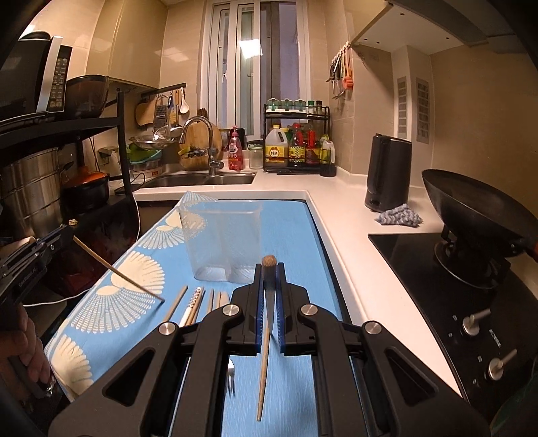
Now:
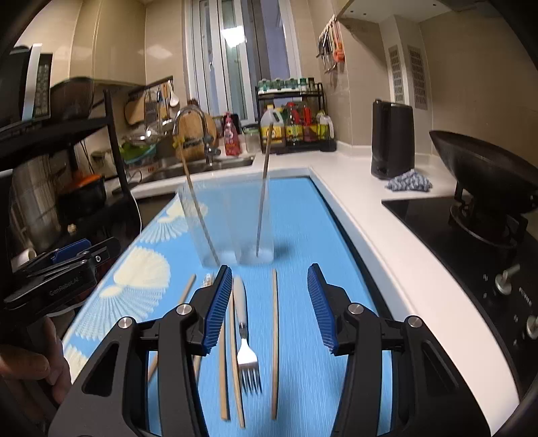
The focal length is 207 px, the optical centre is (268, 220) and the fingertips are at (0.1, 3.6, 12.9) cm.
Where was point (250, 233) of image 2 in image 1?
[241, 251]
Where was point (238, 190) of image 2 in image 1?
[235, 207]
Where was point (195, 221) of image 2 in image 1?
[191, 233]
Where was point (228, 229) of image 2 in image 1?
[221, 245]
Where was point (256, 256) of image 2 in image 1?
[244, 275]
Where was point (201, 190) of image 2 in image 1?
[200, 203]
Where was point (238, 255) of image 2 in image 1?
[228, 272]
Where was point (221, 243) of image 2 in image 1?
[213, 258]
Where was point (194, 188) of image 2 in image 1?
[194, 200]
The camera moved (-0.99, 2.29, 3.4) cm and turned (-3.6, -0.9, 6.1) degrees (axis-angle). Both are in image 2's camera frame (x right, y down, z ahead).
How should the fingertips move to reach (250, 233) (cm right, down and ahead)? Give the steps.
Match in image 1: (241, 251)
Lens distortion: too large to triangulate
Estimated depth ~ 35.2 cm
Right of the camera = (x - centre x) * depth / focal length = (250 - 268) * 35.2 / 207 = -3.1 cm
Down from the camera = (y - centre y) * depth / focal length = (233 - 220) * 35.2 / 207 = 2.2 cm
From the fingertips = (right, down, depth) - fingertips = (-3.1, 2.2, 35.2) - (0.1, 3.6, 12.9) = (-3.2, -1.4, 22.3) cm
Would closing now pinch that exact spot? no
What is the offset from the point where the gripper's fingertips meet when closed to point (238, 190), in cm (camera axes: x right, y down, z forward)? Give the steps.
Match in image 1: (235, 207)
Lens distortion: small
With the camera's turn undone = (235, 207) rotated by (3.6, 0.9, -6.1) degrees = (236, 197)
Parallax in y = 197 - 190 = 7 px, too small to triangulate
Estimated depth ~ 31.2 cm
Right of the camera = (x - centre x) * depth / focal length = (238 - 268) * 31.2 / 207 = -4.5 cm
Down from the camera = (y - centre y) * depth / focal length = (190 - 220) * 31.2 / 207 = -4.5 cm
From the fingertips = (right, down, depth) - fingertips = (-4.5, -4.5, 31.2) - (0.1, 3.6, 12.9) = (-4.6, -8.1, 18.3) cm
Would closing now pinch that exact spot? no
